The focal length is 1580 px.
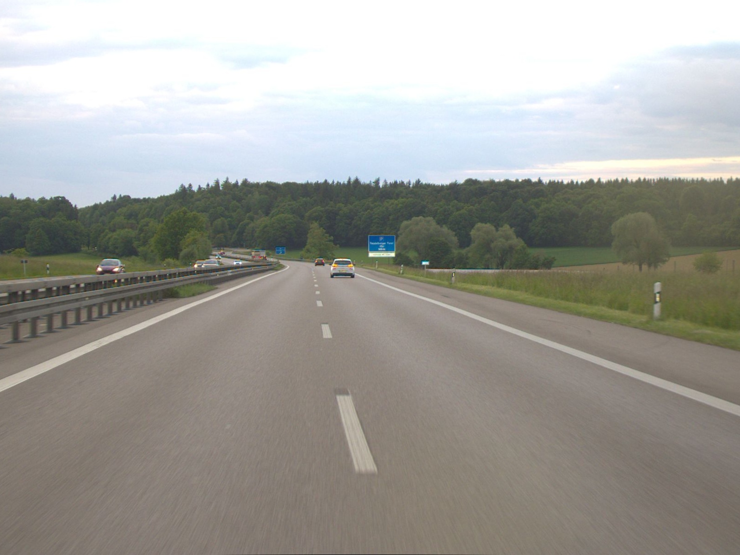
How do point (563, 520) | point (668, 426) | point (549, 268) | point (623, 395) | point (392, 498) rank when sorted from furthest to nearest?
point (549, 268), point (623, 395), point (668, 426), point (392, 498), point (563, 520)

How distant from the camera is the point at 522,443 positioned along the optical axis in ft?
41.8

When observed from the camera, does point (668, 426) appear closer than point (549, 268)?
Yes

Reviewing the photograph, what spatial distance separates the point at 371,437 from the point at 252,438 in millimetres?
977

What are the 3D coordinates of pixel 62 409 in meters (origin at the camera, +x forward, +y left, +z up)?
(14.94, 2.91, -1.24)

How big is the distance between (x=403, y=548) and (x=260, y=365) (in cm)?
1288

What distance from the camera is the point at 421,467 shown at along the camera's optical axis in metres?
11.2

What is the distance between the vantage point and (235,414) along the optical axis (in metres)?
14.7

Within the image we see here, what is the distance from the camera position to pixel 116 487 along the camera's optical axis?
10193 millimetres

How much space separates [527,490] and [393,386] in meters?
7.90

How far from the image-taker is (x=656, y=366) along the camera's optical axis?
22022 millimetres

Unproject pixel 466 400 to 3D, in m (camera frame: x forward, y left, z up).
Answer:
(16.47, -1.01, -1.27)

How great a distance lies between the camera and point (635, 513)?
9433 millimetres

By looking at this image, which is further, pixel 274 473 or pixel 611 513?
pixel 274 473

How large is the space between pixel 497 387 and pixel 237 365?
4419mm

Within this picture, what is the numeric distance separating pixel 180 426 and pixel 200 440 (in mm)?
955

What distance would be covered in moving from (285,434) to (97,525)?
4601mm

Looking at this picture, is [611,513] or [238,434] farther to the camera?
[238,434]

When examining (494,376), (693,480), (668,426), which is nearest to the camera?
(693,480)

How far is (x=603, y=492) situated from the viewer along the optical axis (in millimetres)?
10168

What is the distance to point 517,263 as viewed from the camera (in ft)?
260

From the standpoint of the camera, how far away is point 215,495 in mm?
9923

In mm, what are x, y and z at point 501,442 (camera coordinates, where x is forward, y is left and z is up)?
(12764, -1059, -1322)
